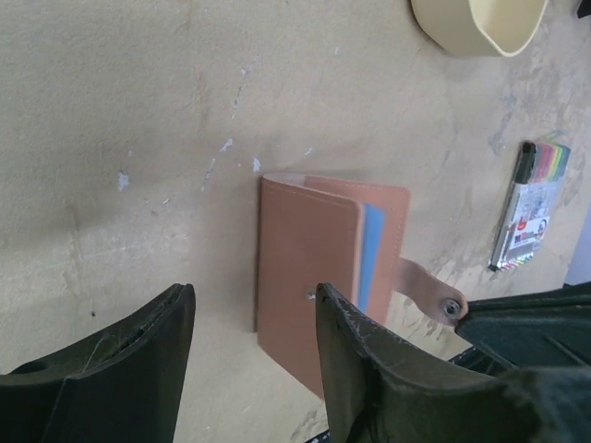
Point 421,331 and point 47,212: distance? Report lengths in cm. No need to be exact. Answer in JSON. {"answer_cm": 35}
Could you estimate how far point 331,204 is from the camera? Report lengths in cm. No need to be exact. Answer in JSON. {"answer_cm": 18}
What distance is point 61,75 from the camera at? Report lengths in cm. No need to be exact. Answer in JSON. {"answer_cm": 15}
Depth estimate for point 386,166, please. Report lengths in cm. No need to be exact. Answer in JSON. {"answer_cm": 29}
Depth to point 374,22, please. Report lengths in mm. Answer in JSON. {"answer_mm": 239}
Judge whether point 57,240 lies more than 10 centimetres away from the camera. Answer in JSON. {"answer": true}
